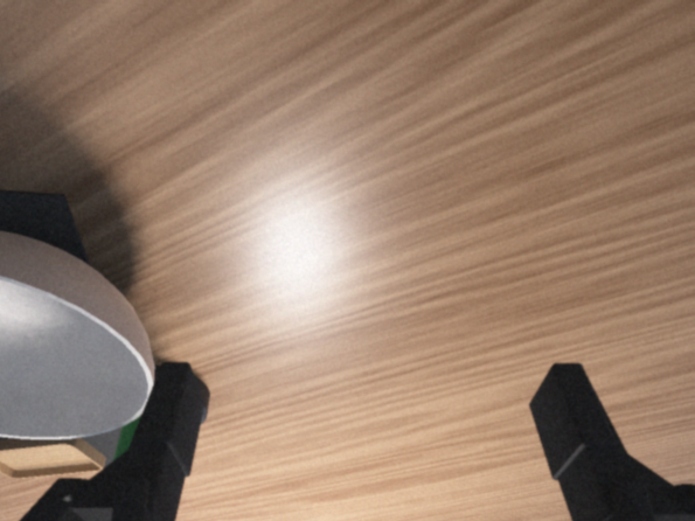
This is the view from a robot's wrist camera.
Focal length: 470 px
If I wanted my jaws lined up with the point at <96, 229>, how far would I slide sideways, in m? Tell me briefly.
Should be 0.154 m to the left.
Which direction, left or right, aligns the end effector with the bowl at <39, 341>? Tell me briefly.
left
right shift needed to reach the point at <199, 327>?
no
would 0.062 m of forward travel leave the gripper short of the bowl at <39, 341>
yes
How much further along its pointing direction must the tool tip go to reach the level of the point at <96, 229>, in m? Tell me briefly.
0.145 m ahead.
